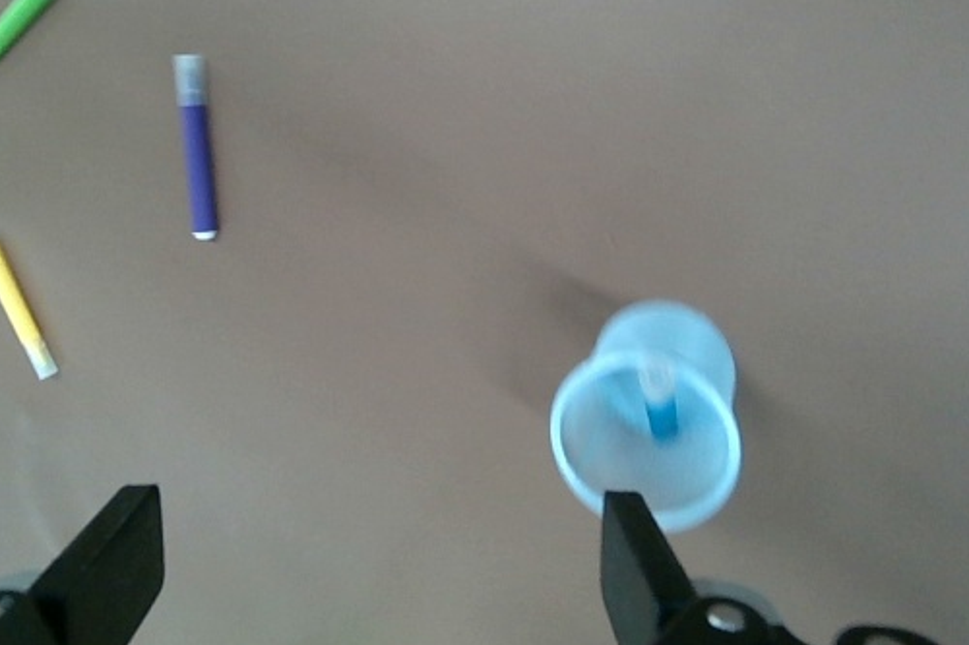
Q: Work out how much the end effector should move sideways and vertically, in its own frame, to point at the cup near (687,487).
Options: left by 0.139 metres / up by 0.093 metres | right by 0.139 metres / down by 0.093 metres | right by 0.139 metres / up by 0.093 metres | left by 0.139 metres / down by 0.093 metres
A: right by 0.139 metres / down by 0.093 metres
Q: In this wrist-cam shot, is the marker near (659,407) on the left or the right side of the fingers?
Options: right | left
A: right
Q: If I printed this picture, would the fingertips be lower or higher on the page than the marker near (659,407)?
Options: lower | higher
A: lower
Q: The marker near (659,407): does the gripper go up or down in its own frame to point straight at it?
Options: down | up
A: down
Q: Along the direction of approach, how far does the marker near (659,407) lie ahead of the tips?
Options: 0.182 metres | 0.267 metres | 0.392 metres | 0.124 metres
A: 0.267 metres
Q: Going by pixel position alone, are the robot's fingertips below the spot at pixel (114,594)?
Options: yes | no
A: no
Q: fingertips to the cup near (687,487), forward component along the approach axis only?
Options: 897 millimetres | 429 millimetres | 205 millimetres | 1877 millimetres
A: 205 millimetres
